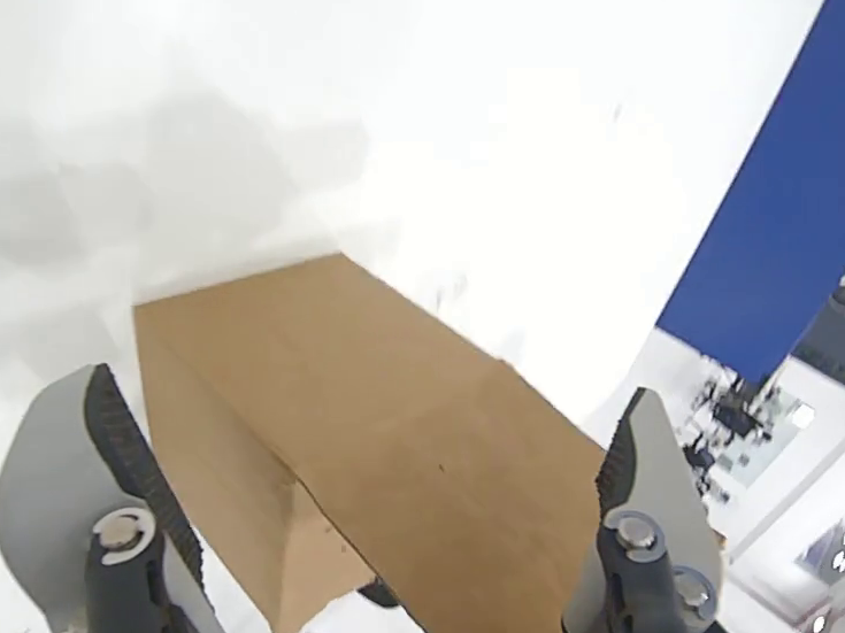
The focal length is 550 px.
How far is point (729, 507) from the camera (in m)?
7.228
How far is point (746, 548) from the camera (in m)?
7.228
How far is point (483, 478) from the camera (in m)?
0.142
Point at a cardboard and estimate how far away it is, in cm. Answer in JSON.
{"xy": [333, 437], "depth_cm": 13.8}
